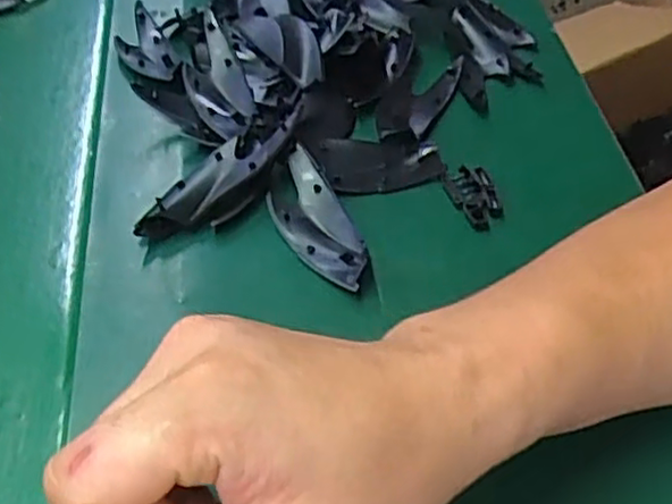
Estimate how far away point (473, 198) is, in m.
0.402
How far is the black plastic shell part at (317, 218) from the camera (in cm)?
38.5
